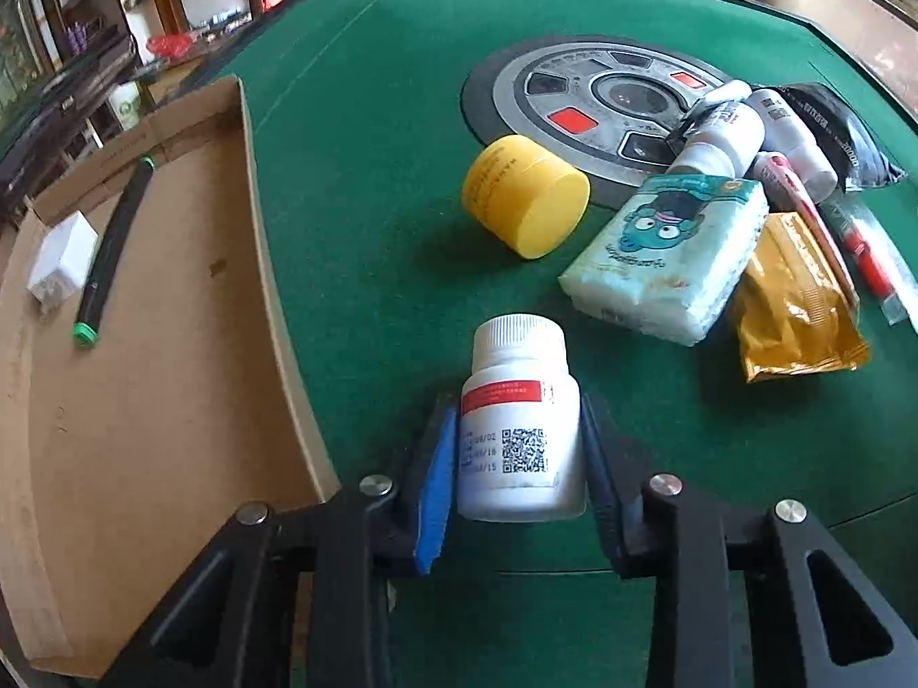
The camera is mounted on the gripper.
Treating the picture as a map oriented with south at the top, which is further south: the bottle at (x=518, y=423) or the tissue pack?
a) the tissue pack
b) the bottle
Answer: a) the tissue pack
If the bottle at (x=518, y=423) were nudged slightly to the left in the image, would the gap between it and the yellow packet at (x=793, y=314) in the photo shrink?
a) yes
b) no
Answer: b) no
Suppose a pointer is wrongly resting on the bottle at (x=518, y=423) instead of the tissue pack. To fix it, should it slide right or left in the picture?
a) left
b) right
Answer: b) right
The yellow packet at (x=793, y=314) would end up on which side, left or right, if the picture were turned through 360°?
a) left
b) right
Answer: b) right
